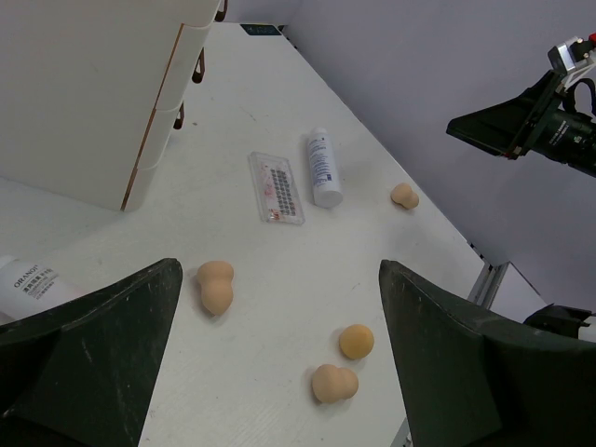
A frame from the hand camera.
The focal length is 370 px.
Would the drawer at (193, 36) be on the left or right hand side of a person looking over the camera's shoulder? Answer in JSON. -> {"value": "left"}
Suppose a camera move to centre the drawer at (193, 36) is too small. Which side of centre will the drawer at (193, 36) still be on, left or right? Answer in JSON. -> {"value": "left"}
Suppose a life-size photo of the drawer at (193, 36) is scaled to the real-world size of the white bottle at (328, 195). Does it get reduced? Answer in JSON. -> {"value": "no"}
